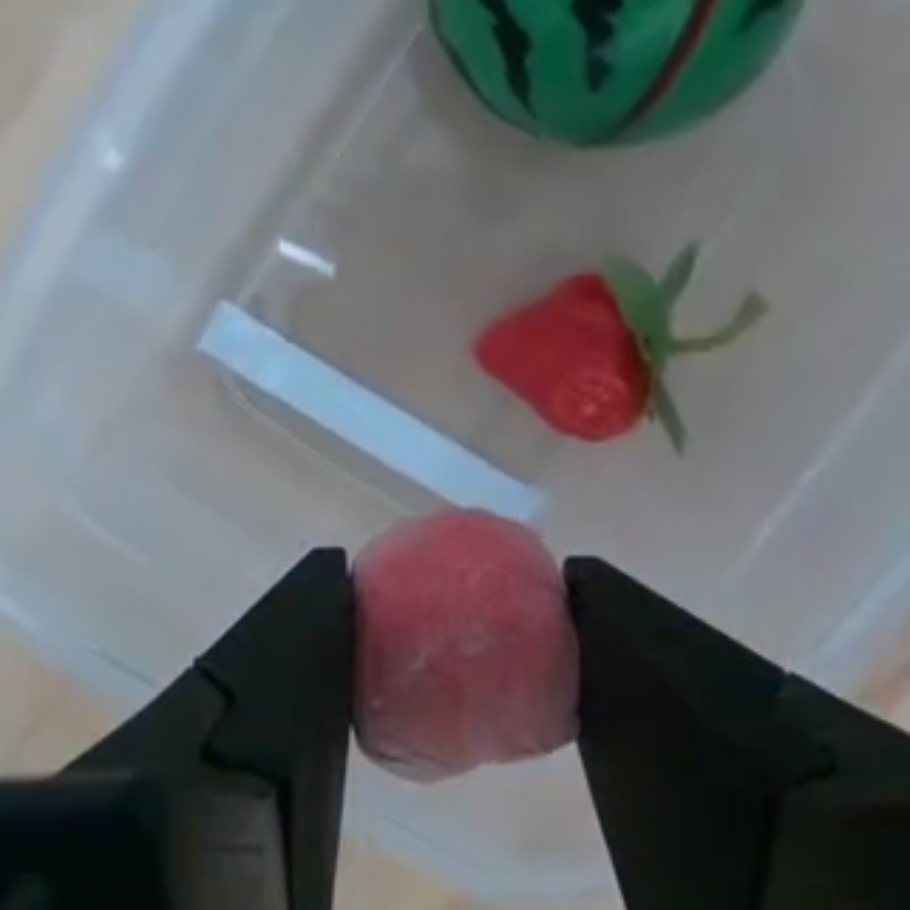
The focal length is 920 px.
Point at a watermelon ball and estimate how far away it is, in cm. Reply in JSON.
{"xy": [616, 18], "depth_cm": 12.9}
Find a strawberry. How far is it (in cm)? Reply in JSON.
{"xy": [576, 355], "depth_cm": 17.5}
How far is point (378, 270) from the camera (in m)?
0.19
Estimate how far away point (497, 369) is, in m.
0.19
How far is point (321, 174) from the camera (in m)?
0.19
